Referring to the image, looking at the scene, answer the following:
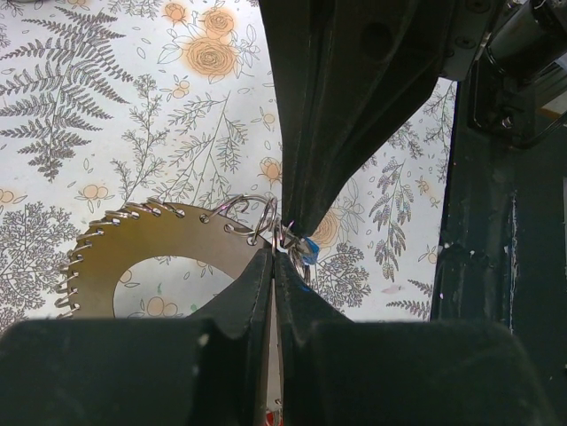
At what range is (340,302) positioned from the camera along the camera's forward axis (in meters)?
0.26

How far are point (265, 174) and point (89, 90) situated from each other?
0.15m

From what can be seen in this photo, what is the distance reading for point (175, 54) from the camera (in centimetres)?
29.6

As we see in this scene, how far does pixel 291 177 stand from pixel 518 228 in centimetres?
28.4

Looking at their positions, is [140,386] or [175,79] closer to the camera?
[140,386]

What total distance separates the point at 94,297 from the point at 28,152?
13.5cm

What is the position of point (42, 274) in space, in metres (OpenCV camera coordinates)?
(-0.151, 0.038, 0.222)

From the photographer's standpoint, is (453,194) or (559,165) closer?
(453,194)

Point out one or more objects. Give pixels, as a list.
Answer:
- keyring (133, 235)

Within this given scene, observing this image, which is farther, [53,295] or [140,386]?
[53,295]

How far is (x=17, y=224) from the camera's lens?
22.9cm

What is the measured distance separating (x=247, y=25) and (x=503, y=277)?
31.9 cm

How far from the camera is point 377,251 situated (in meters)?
0.28

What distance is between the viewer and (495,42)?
0.35 meters

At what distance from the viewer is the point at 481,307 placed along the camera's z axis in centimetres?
28.0

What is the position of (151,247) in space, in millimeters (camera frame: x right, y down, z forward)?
(-59, 14, 162)

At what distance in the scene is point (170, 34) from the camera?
0.989 ft

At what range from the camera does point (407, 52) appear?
0.11 metres
